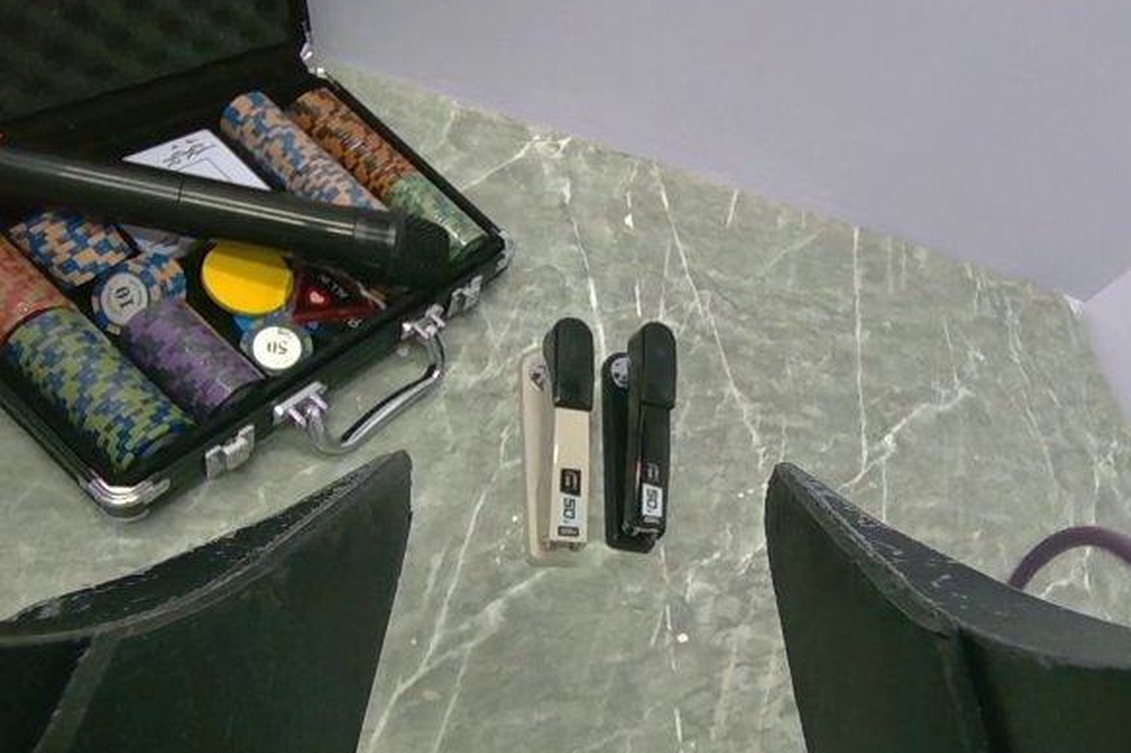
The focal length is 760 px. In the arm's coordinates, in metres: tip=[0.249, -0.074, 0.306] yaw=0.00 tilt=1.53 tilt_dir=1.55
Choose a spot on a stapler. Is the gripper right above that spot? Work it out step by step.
Stapler: pixel (556, 374)
Where the gripper would land: (348, 750)
Offset right in the image ≈ 0.071 m
Offset up in the image ≈ 0.210 m
Image right, in the arm's axes = (cos(yaw), sin(yaw)) = (cos(0.00), sin(0.00)) = (1.000, 0.000)
Image up, in the arm's axes = (-sin(yaw), cos(yaw)) = (0.000, 1.000)
Move = offset right × image right + offset up × image up = 0.071 × (1.000, 0.000) + 0.210 × (0.000, 1.000) = (0.071, 0.210) m
Goal = tip + move = (0.249, -0.074) + (0.071, 0.210) = (0.320, 0.136) m
Distance to move = √(0.071² + 0.210²) = 0.222 m
Lined up (within 0.02 m)? 0.222 ≥ 0.02, so no
